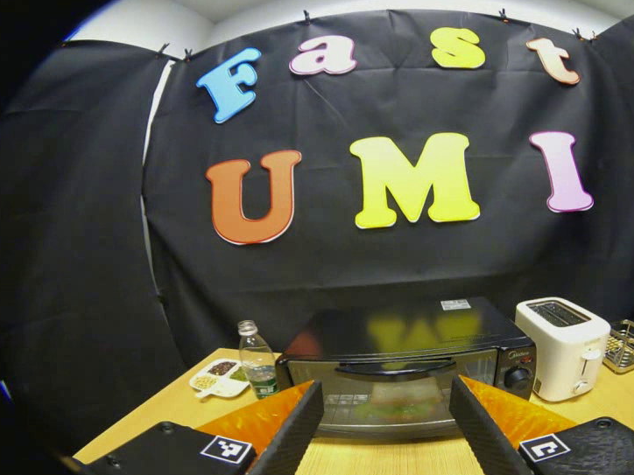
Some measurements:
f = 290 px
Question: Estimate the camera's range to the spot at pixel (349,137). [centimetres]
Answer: ~77.2 cm.

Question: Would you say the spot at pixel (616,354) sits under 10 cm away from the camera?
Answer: Nope.

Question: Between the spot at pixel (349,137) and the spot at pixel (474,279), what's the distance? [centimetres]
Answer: ~57.4 cm.

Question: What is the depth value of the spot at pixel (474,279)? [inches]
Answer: ~25.0 in.

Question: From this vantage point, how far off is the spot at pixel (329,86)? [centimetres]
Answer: ~78.2 cm.

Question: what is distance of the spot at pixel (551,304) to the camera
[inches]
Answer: ~15.1 in.

